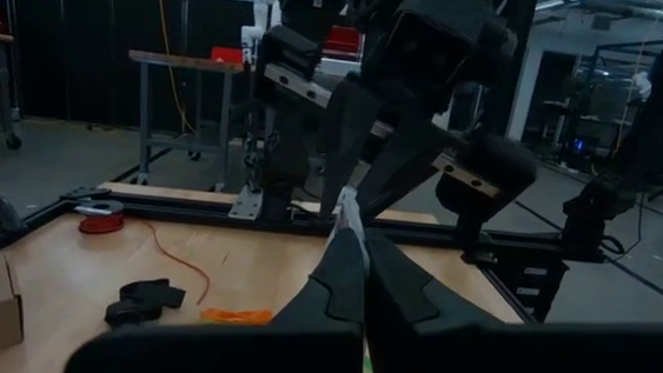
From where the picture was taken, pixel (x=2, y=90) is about 3.1 m away.
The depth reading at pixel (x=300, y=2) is 0.5 m.
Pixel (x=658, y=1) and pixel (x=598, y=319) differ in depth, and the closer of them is pixel (x=598, y=319).
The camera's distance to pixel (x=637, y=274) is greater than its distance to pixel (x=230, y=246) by 1.7 m.
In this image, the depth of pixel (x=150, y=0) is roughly 3.8 m.
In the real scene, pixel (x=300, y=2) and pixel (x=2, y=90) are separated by 3.8 m, point to point.
